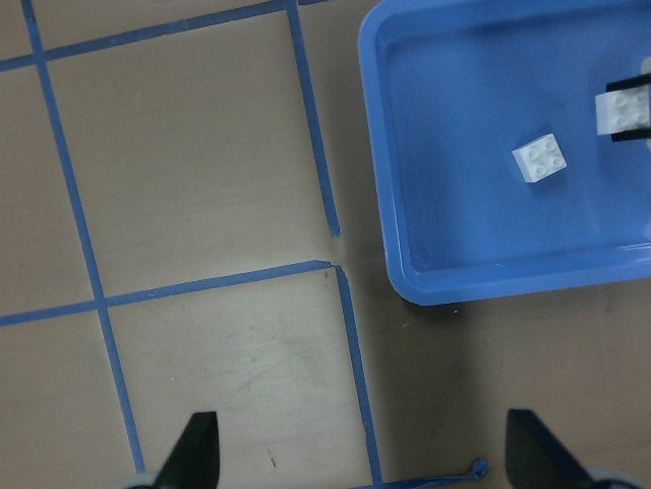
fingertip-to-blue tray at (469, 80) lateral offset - 0.114 meters to the right
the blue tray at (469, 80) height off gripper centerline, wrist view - 0.177 meters up
